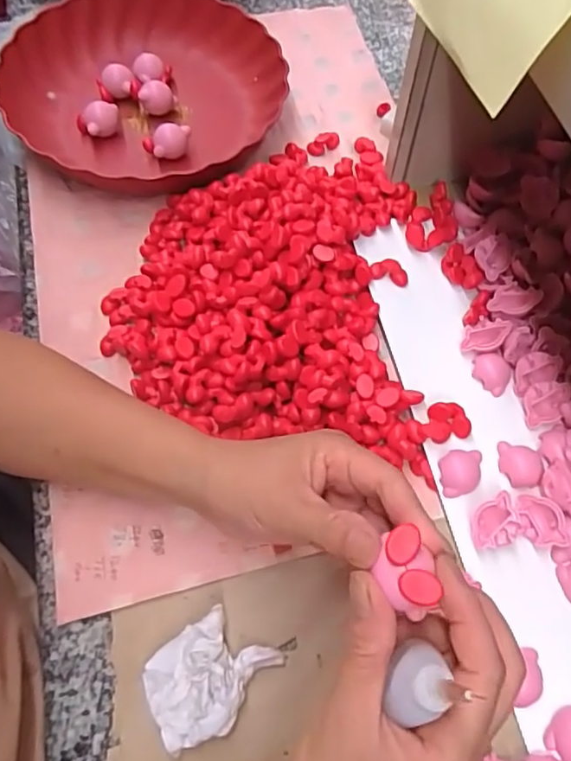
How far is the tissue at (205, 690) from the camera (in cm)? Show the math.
Endpoints: (261, 645), (172, 756)
Real span ≈ 8.1 cm
Span in the image = √((261 - 172)² + (756 - 645)²) = 142 px
Focal length ≈ 580 px
Distance from the camera = focal length × real span / span in the image = 580 × 8.1 / 142 = 33.1 cm
